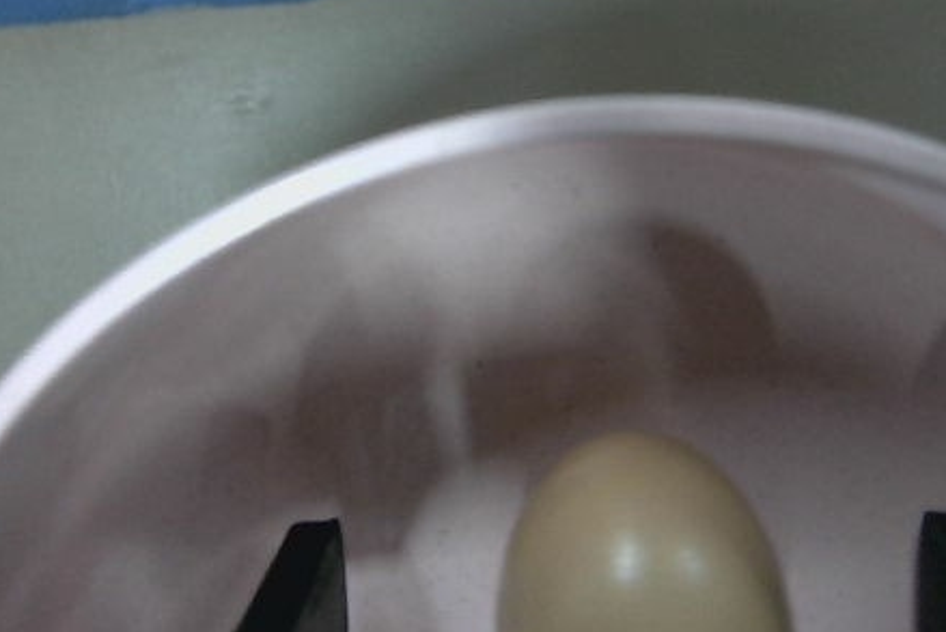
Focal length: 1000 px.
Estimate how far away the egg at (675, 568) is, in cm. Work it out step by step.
Real span ≈ 4.3 cm
Edge pixels: (505, 568), (778, 568)
Span in the image = 778 − 505 = 273 px
Depth = focal length × real span ÷ span in the image = 1000 × 4.3 ÷ 273 = 15.8 cm
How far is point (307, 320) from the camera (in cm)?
15.0
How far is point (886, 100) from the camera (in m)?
0.15
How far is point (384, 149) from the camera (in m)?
0.15
